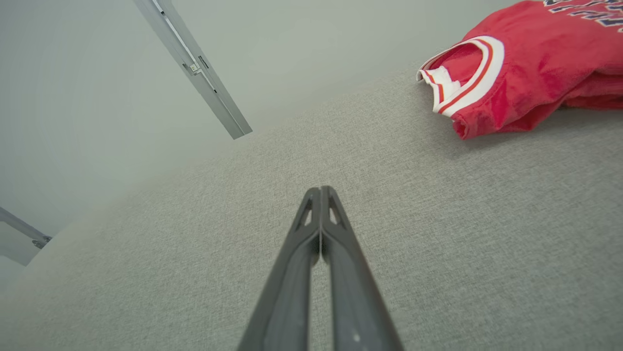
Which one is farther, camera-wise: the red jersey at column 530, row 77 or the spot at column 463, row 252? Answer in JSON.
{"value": "red jersey at column 530, row 77"}
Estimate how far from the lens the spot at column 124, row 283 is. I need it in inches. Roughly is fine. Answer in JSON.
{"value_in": 11}
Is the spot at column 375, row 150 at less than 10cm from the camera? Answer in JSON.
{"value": false}
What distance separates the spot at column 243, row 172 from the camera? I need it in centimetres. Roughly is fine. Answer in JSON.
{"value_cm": 33}
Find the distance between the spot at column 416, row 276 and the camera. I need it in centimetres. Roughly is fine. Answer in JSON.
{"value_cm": 15}
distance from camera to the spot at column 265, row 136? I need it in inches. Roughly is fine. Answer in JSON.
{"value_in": 16}
